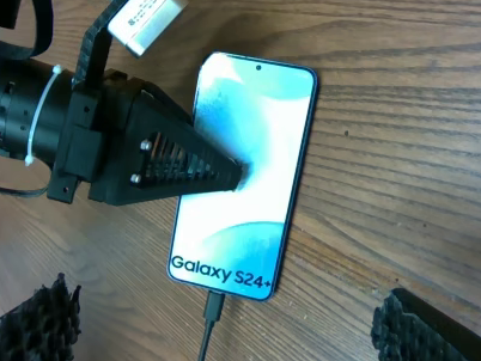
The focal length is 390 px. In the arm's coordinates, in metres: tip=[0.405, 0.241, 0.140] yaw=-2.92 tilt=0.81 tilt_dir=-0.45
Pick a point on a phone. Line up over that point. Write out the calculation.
Phone: pixel (255, 95)
Spot straight below the gripper: (412, 237)
Offset right in the picture ≈ -0.094 m
Offset up in the picture ≈ 0.088 m
Picture right, in the arm's axes = (cos(yaw), sin(yaw)) = (cos(-2.92), sin(-2.92)) = (-0.976, -0.220)
Picture up, in the arm's axes = (-sin(yaw), cos(yaw)) = (0.220, -0.976)
Move = offset right × picture right + offset up × picture up = -0.094 × (-0.976, -0.220) + 0.088 × (0.220, -0.976) = (0.111, -0.065) m
Goal = tip + move = (0.405, 0.241) + (0.111, -0.065) = (0.516, 0.176) m
Length of the move = √(0.111² + (-0.065)²) = 0.129 m
Lined up to begin with (within 0.02 m)? 0.129 ≥ 0.02, so no
